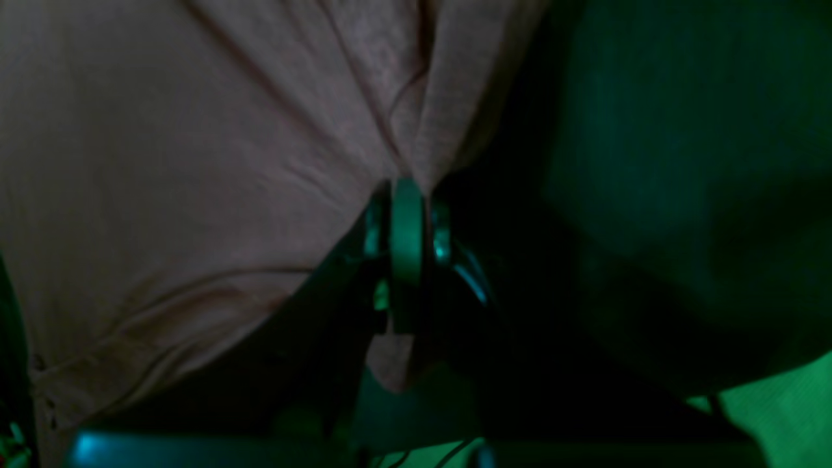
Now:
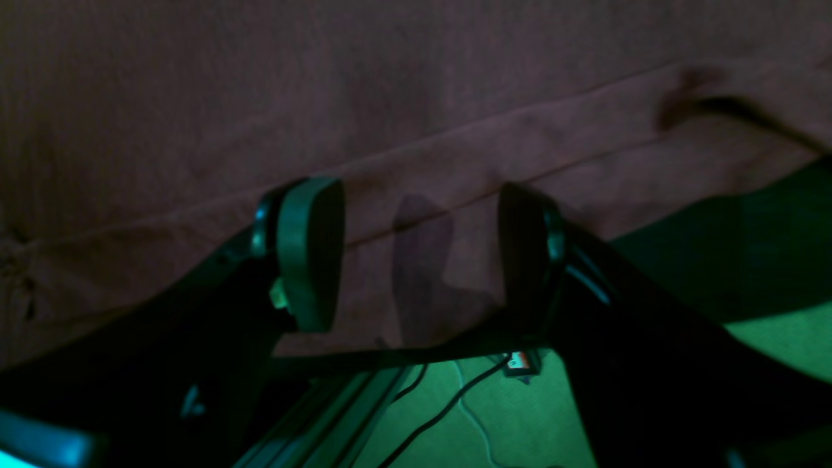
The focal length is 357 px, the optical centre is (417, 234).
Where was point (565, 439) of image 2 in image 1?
out of view
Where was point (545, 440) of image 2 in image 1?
out of view
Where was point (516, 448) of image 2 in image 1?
out of view
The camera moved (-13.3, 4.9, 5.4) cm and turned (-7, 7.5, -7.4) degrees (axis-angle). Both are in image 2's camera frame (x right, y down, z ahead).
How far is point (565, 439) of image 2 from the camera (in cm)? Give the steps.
Same point in image 1: out of view, so can't triangulate
Estimated depth ≈ 101.0 cm
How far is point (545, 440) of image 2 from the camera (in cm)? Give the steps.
Same point in image 1: out of view, so can't triangulate
Estimated depth ≈ 103.3 cm
